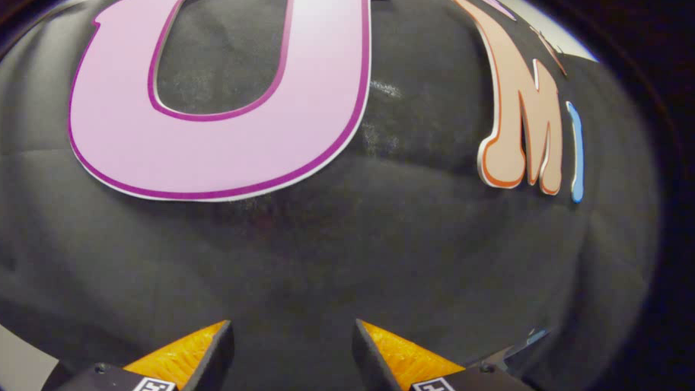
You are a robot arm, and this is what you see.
1. Kindly provide the distance between the point at column 403, row 237 and the black cloth wall near column 295, row 268.
A) 54 millimeters
B) 104 millimeters
B)
2. Kindly provide the distance between the point at column 376, row 289 and the point at column 196, row 247.
A) 54 millimeters
B) 98 millimeters
C) 320 millimeters
D) 177 millimeters
D)
3. Kindly provide the distance between the point at column 216, row 256 and the point at column 419, row 367.
A) 279 millimeters
B) 175 millimeters
B)
4. Kindly provide the distance between the point at column 237, row 378 and the point at column 467, row 243.
A) 132 millimeters
B) 213 millimeters
C) 549 millimeters
D) 342 millimeters
D)
